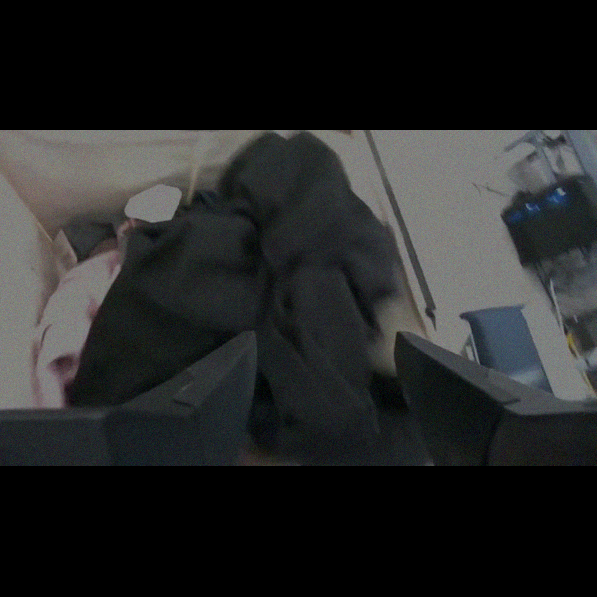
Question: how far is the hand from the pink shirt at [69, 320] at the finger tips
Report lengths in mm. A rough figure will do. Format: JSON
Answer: {"result_mm": 202}

